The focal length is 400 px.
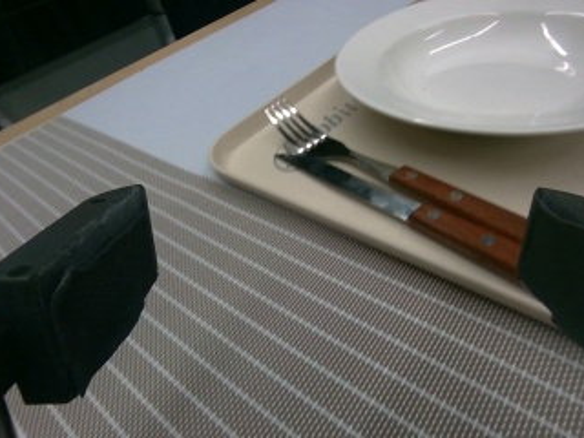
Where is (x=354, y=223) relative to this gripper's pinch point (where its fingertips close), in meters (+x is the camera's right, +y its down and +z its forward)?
(0.018, 0.000, 0.093)

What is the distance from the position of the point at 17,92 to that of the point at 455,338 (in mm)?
1823

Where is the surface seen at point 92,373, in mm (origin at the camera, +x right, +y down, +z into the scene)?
(-34, 26, 69)

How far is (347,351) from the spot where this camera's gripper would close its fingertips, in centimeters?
6.8

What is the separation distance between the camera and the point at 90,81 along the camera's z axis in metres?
1.687

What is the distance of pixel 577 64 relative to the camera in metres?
0.267

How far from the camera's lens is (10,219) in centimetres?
27.8

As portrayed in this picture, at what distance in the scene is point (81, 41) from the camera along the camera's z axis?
1625 mm

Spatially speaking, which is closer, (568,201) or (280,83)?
(568,201)

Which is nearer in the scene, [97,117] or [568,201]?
[568,201]

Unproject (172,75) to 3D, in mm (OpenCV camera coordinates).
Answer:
(-124, -149, 417)

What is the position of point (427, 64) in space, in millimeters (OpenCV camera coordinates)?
(110, -124, 314)

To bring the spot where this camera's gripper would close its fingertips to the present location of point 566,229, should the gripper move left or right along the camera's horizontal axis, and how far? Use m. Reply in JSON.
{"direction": "right", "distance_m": 0.040}

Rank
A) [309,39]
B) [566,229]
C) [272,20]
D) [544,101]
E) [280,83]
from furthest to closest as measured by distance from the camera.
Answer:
[272,20]
[309,39]
[280,83]
[544,101]
[566,229]

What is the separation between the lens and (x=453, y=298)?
0.533 ft

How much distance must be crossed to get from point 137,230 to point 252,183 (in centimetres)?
15.6

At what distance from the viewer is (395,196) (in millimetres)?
207

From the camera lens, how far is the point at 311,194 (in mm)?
229

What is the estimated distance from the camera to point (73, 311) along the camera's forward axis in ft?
0.209

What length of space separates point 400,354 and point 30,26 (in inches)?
72.64

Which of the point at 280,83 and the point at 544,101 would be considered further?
the point at 280,83

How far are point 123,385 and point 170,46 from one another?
1.661 feet

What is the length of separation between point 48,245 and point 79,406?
127 millimetres

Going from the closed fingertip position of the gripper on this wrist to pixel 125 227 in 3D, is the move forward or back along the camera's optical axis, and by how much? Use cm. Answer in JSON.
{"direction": "back", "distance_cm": 3.1}

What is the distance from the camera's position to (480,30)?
0.307m

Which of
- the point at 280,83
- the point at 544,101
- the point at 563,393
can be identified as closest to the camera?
the point at 563,393
